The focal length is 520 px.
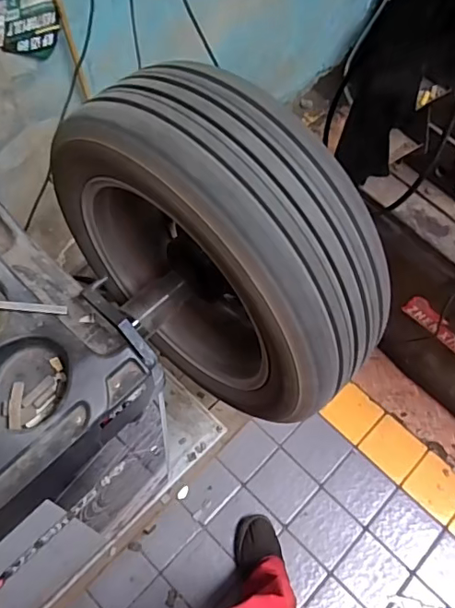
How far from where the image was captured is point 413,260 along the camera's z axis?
1.32m

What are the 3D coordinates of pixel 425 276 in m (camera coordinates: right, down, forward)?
(0.489, -0.068, 1.316)

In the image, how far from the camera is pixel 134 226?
38.78 inches

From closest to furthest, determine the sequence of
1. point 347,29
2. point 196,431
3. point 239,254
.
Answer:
point 239,254 < point 196,431 < point 347,29

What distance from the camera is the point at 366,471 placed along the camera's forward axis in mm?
1482

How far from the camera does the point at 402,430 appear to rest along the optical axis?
5.078 ft

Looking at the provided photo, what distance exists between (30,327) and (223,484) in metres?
0.94

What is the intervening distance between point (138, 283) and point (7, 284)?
1.374 ft

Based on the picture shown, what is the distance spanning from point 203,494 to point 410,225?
2.876ft

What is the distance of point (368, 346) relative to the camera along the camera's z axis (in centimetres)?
77.5

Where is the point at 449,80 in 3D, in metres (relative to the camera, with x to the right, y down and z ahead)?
(0.455, -0.456, 1.103)

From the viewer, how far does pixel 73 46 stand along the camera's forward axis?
1141 millimetres

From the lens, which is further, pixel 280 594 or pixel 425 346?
pixel 425 346

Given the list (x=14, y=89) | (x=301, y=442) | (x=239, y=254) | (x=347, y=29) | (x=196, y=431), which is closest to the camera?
(x=239, y=254)

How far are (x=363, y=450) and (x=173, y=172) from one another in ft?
3.80

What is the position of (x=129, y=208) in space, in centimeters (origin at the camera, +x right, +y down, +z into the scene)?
(-17.9, -17.3, 95.7)

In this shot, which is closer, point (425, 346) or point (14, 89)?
point (14, 89)

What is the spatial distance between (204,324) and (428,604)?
956mm

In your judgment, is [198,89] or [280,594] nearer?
[198,89]

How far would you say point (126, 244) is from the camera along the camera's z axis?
100.8 centimetres

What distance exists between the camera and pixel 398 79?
105.0 centimetres

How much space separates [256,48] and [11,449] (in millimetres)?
1644

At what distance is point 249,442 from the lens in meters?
1.49
